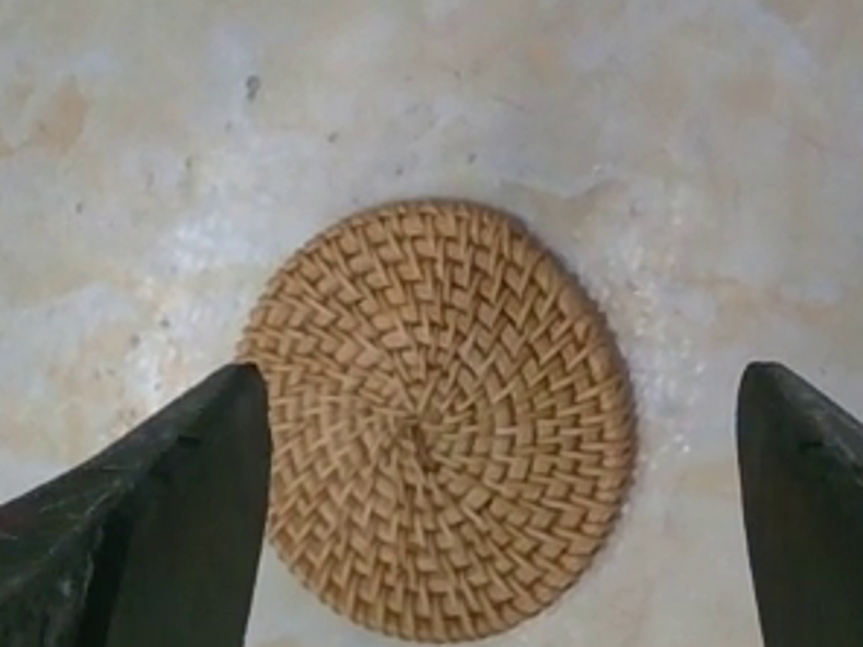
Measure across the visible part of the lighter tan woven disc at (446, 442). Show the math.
Actual span ≈ 9.9 cm
Edges: (411, 201), (475, 636)
Span in pixels = √((475 - 411)² + (636 - 201)²) = 440 px
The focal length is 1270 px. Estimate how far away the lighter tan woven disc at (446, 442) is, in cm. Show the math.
Distance = focal length × actual span / span in pixels = 1270 × 9.9 / 440 = 28.6 cm
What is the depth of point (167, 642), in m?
0.103
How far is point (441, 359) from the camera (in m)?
0.286
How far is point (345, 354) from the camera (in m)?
0.294
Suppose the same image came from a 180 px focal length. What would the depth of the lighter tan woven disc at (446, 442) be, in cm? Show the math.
Distance = focal length × actual span / span in pixels = 180 × 9.9 / 440 = 4.0 cm
